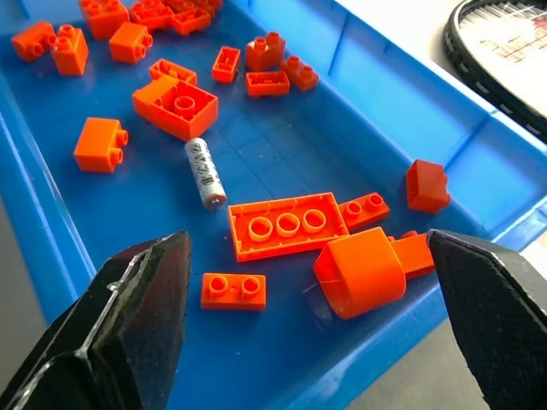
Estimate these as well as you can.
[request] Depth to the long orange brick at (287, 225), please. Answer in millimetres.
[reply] 191 mm
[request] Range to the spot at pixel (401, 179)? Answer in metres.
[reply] 0.230 m
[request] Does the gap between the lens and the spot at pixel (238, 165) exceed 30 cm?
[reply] no
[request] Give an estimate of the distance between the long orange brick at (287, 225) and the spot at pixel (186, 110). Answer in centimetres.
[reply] 9.4 cm
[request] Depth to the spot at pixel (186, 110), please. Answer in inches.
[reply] 8.4 in
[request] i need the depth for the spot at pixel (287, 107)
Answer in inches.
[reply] 10.1 in
